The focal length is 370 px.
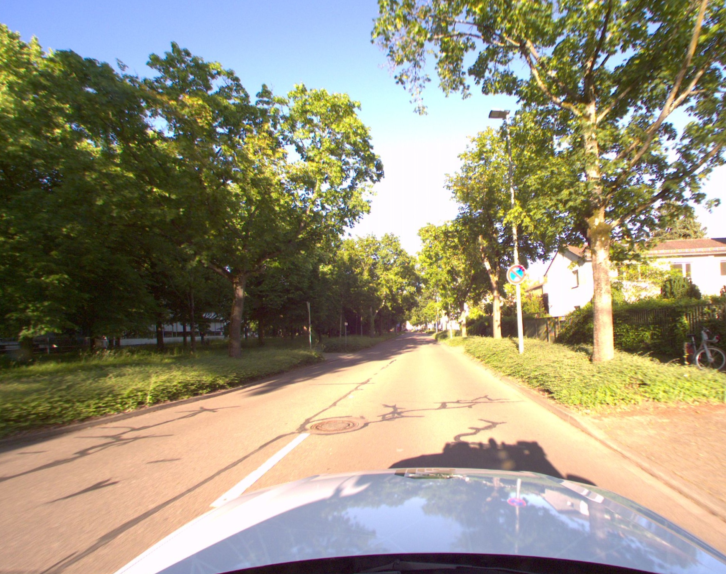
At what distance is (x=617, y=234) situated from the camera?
858 cm

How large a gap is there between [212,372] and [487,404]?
27.5 ft

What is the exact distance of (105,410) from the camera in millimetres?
8740

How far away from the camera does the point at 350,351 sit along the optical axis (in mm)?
28448

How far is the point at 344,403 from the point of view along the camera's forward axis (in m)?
7.87

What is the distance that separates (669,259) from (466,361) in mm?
22263

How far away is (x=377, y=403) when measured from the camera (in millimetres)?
7550

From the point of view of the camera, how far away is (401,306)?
78.7m

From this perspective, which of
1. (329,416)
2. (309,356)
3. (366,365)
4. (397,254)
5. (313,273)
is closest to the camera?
(329,416)

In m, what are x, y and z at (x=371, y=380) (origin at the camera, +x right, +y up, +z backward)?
(0.31, -2.81, -11.11)

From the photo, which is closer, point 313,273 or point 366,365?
point 366,365

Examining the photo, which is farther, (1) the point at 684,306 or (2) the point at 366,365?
(2) the point at 366,365

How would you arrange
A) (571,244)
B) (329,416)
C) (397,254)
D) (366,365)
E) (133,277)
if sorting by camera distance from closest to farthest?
1. (329,416)
2. (571,244)
3. (366,365)
4. (133,277)
5. (397,254)

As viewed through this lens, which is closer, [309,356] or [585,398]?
[585,398]

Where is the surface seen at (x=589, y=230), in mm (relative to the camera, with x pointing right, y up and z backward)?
(4987, 1244, -7657)

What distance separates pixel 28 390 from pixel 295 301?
966 inches

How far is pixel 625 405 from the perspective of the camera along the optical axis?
17.5 ft

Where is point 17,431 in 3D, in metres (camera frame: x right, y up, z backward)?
(-6.06, -2.60, -7.45)

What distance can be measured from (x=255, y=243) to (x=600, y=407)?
41.7 feet

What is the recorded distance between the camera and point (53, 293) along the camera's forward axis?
649 inches

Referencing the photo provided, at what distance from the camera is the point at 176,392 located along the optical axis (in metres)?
10.3

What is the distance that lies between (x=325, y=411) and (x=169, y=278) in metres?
24.0

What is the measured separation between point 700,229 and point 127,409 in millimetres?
55485
